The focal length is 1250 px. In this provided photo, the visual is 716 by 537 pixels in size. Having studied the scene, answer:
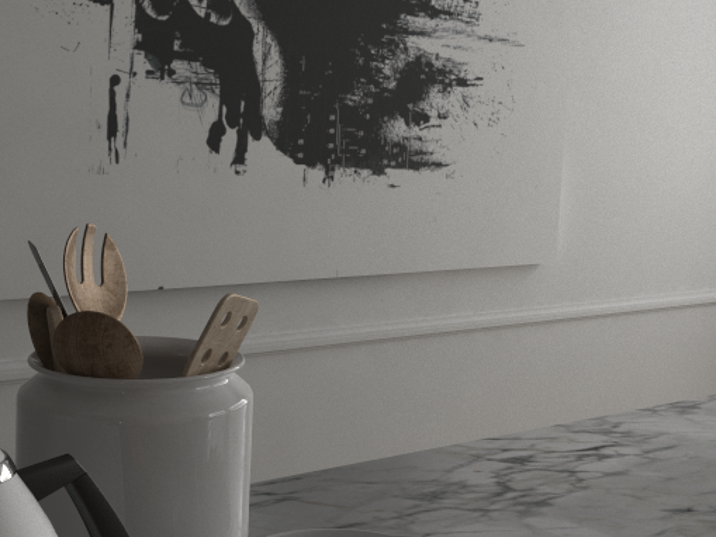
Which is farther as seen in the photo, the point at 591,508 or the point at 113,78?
the point at 113,78

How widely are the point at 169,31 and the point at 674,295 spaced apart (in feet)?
5.70

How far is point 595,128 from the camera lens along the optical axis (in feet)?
10.4

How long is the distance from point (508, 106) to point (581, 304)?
24.0 inches

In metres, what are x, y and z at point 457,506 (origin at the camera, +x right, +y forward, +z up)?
(0.10, 1.28, -0.24)

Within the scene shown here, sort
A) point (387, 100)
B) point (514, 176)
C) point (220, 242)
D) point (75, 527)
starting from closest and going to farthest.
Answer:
point (75, 527) → point (220, 242) → point (387, 100) → point (514, 176)

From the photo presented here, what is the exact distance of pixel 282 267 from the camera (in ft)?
8.51

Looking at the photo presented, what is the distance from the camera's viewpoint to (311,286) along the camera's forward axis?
2697 mm

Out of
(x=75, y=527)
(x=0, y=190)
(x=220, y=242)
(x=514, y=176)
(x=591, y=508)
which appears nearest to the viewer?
(x=75, y=527)

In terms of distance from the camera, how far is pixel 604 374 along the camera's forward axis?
3.32 meters

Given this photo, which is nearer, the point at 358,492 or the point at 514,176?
the point at 358,492

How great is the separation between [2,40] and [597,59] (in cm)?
156

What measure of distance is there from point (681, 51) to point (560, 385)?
975 millimetres

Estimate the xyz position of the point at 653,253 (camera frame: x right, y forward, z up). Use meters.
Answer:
(0.81, 3.38, 0.04)

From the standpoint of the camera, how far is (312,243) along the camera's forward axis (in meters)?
2.63

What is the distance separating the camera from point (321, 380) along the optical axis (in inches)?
108

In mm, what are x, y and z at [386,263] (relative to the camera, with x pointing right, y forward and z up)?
(63, 2761, 11)

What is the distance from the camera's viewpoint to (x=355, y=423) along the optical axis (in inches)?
111

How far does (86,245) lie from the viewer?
3.36ft

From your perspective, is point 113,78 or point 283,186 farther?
point 283,186

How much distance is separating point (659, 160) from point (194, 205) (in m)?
1.46

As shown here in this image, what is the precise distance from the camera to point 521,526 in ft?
4.03

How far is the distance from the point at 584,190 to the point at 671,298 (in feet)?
1.62
